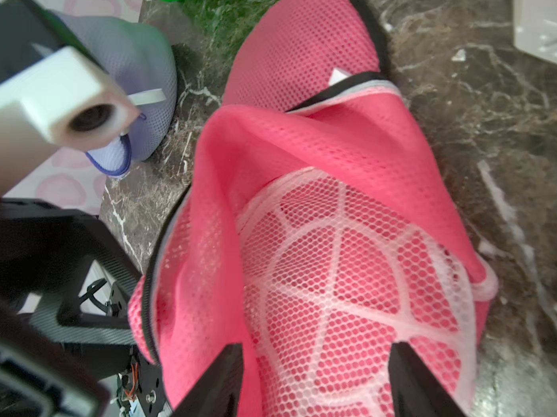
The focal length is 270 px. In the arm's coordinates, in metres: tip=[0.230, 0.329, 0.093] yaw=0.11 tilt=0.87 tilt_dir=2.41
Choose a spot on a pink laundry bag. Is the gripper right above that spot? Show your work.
Pink laundry bag: at (316, 260)
Going straight down, the gripper lands at: (370, 331)
Offset right in the image ≈ -0.031 m
Offset up in the image ≈ 0.032 m
Image right, in the arm's axes = (cos(yaw), sin(yaw)) = (cos(0.11), sin(0.11)) = (0.994, 0.110)
Image up, in the arm's axes = (-sin(yaw), cos(yaw)) = (-0.110, 0.994)
Move = offset right × image right + offset up × image up = -0.031 × (0.994, 0.110) + 0.032 × (-0.110, 0.994) = (-0.034, 0.028) m
Goal = tip + move = (0.230, 0.329) + (-0.034, 0.028) = (0.196, 0.357) m
Length of the move = √((-0.034)² + 0.028²) = 0.044 m
Lined up (within 0.02 m)? 0.044 ≥ 0.02, so no
